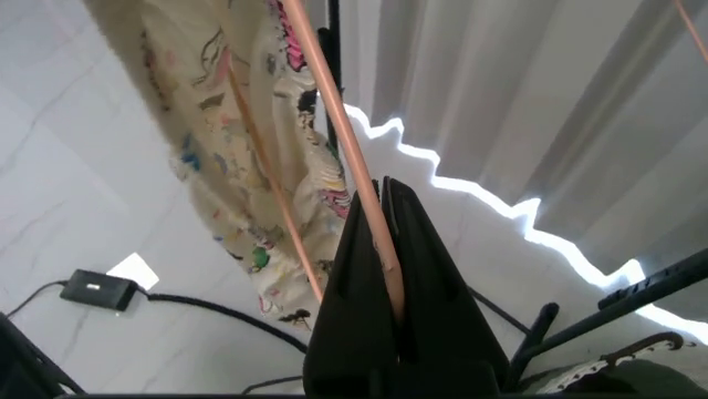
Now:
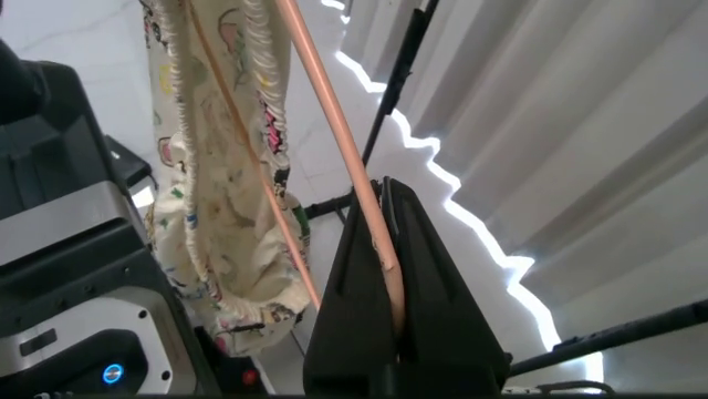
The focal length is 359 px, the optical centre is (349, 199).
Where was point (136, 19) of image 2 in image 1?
[53, 130]
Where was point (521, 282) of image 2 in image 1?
[535, 226]
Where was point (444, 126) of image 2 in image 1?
[398, 105]
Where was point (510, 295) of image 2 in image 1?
[530, 241]
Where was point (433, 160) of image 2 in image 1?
[401, 141]
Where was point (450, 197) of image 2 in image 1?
[435, 173]
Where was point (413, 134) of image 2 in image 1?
[372, 124]
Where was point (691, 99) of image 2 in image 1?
out of view
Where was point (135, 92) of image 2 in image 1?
[86, 207]
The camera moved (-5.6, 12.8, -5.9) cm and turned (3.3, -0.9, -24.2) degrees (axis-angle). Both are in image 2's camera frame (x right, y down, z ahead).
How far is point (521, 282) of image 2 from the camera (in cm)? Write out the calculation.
In image 1: (535, 226)
Lens distortion: small
With the camera's turn undone = (535, 226) rotated by (-3.3, 0.9, 24.2) degrees = (512, 323)
Parallax in y = 323 - 282 = 41 px
Pixels from centre = 323 - 199 = 124 px
Depth = (focal length * move down - pixels from centre * move ahead) / parallax = (359 * 12.8 - 124 * (-5.9)) / 41 = (4595.2 - (-731.6)) / 41 = 5326.8 / 41 = 129.9 cm
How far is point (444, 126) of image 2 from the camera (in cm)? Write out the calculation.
In image 1: (398, 105)
Lens distortion: small
With the camera's turn undone = (398, 105) rotated by (-3.3, 0.9, 24.2) degrees = (433, 155)
Parallax in y = 155 - 126 = 29 px
Pixels from centre = 155 - 199 = -44 px
Depth = (focal length * move down - pixels from centre * move ahead) / parallax = (359 * 12.8 - (-44) * (-5.9)) / 29 = (4595.2 - 259.6) / 29 = 4335.6 / 29 = 149.5 cm
